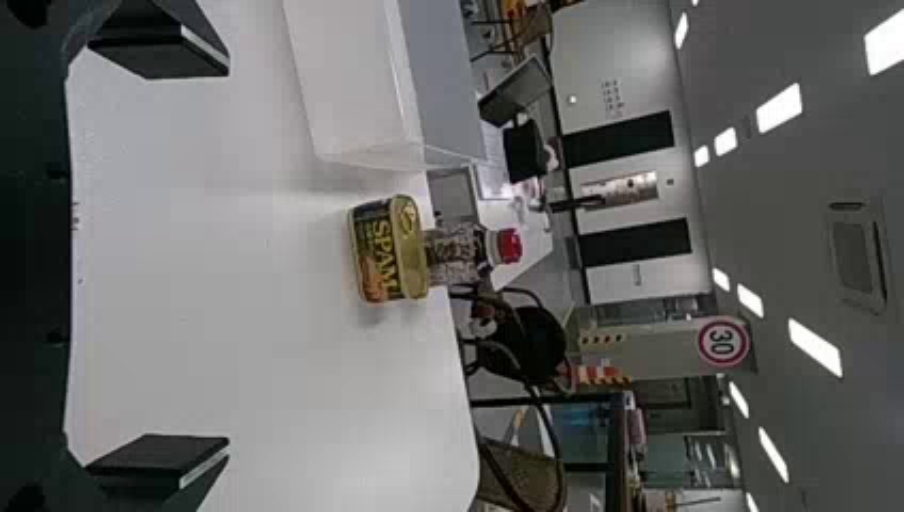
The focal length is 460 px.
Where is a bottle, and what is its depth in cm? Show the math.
Position in the image: (470, 250)
Edges: (471, 222), (476, 283)
Span in the image = √((476 - 471)² + (283 - 222)²) = 61 px
Actual span ≈ 6.8 cm
Distance from the camera = focal length × actual span / span in the image = 460 × 6.8 / 61 = 51.3 cm
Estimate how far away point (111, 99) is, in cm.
24.7
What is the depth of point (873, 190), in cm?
320.9
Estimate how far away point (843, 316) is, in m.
3.98
